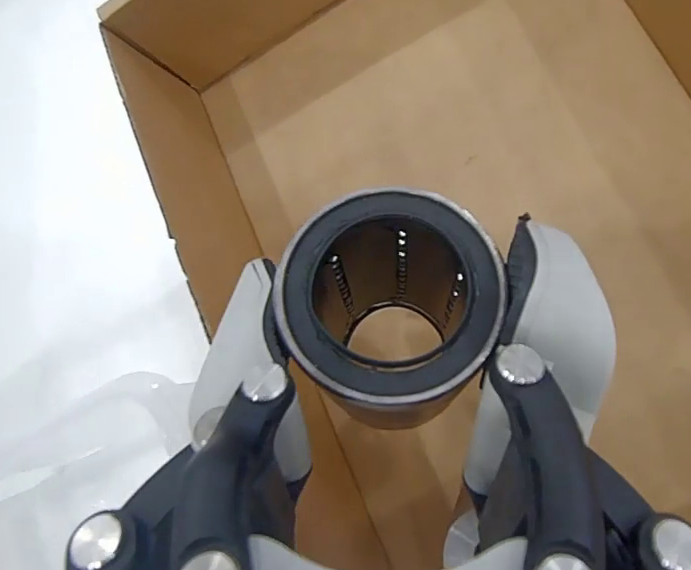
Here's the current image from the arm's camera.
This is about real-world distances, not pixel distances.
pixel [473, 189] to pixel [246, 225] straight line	10.9 cm
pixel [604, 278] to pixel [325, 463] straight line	13.7 cm
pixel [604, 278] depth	18.4 cm
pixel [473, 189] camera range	20.5 cm
